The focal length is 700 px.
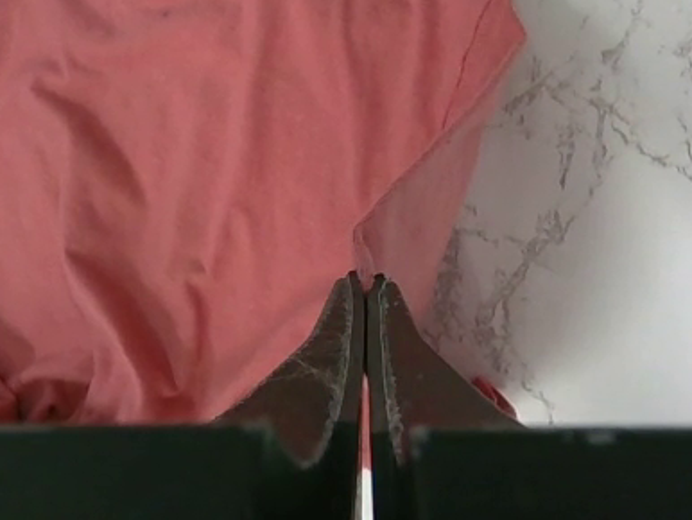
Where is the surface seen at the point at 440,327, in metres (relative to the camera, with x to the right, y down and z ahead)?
(0.041, 0.029, 0.307)

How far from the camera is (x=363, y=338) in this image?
0.113 meters

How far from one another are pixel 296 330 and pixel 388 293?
20.5 cm

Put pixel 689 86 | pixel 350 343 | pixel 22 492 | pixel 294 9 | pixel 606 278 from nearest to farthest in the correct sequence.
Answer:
pixel 22 492, pixel 350 343, pixel 689 86, pixel 606 278, pixel 294 9

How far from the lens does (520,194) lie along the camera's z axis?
0.933 ft

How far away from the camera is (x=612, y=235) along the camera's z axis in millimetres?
272

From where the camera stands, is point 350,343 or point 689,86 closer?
point 350,343

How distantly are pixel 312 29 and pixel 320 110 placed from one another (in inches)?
1.46

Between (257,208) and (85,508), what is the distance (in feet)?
1.012

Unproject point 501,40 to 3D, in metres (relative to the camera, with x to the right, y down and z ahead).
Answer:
(0.063, -0.088, 0.273)

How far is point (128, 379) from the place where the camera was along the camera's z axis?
34.6 cm

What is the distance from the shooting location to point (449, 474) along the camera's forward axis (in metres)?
0.034

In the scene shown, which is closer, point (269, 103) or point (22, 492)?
point (22, 492)

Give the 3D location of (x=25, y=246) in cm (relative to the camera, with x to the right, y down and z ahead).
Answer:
(-18.2, -0.8, 40.6)

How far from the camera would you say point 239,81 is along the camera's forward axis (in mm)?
333

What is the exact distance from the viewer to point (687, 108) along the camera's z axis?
0.832 ft

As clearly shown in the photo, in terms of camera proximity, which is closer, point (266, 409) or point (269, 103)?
point (266, 409)

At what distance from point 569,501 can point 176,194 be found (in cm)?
34.2

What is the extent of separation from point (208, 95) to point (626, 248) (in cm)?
20.6

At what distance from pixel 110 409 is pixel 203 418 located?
0.046 m

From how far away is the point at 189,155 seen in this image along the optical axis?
35.1 cm

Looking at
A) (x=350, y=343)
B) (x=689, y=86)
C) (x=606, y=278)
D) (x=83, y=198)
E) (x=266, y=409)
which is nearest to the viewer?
(x=266, y=409)

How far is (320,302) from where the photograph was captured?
0.330 meters
